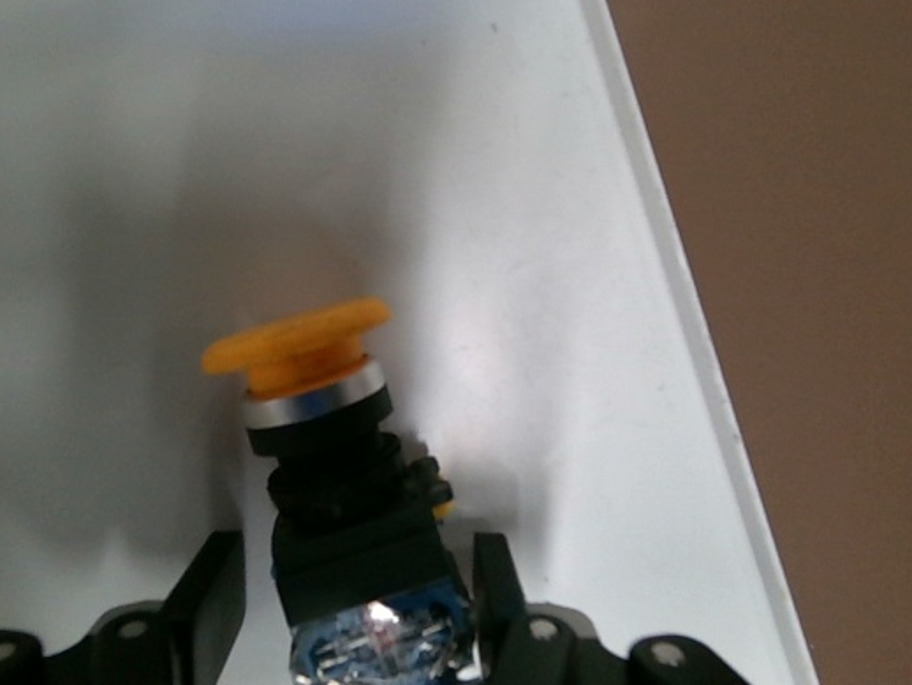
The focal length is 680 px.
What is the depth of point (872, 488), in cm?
23.7
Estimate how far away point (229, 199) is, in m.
0.15
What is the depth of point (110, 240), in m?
0.15
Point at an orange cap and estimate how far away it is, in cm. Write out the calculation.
Pixel: (305, 353)
Opposite edges: (289, 317), (312, 389)
Apparent size = sqrt((312 - 289)^2 + (389 - 317)^2) = 76 px
Real size: about 1.5 cm
Depth = focal length * real size / apparent size = 680 * 1.5 / 76 = 13.4 cm
